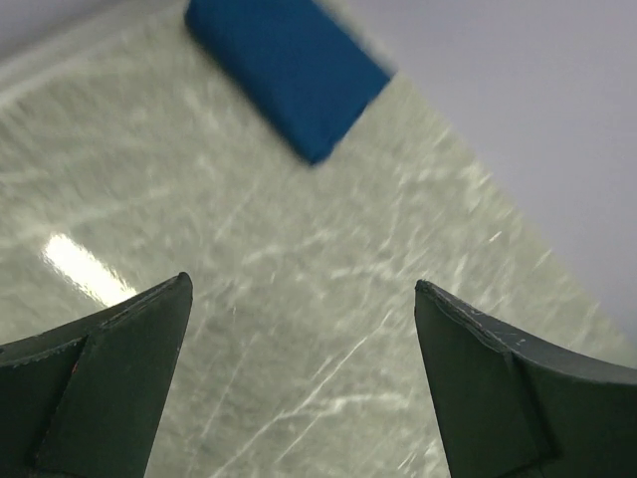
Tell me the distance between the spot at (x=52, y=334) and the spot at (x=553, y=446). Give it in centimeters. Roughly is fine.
Just about 10 centimeters.

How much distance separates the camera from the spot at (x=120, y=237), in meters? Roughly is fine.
Roughly 0.32 meters.

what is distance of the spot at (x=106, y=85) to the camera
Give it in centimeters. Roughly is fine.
About 35 centimeters from the camera.

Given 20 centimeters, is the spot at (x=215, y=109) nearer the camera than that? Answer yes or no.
No

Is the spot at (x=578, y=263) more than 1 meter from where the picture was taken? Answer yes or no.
No

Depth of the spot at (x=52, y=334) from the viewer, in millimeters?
Around 89 millimeters.

